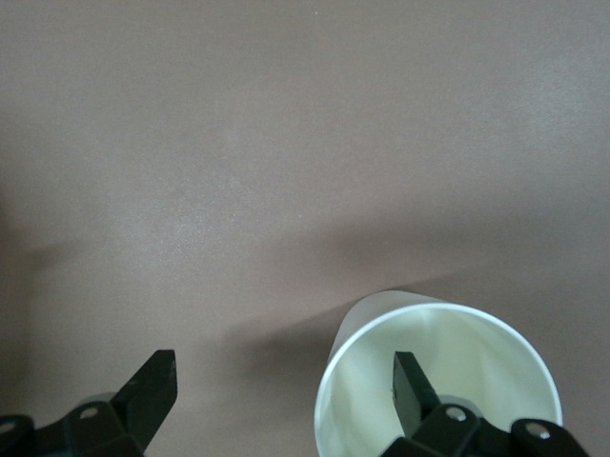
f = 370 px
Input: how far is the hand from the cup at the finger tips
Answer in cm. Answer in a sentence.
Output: The separation between the fingertips and the cup measures 9.3 cm.
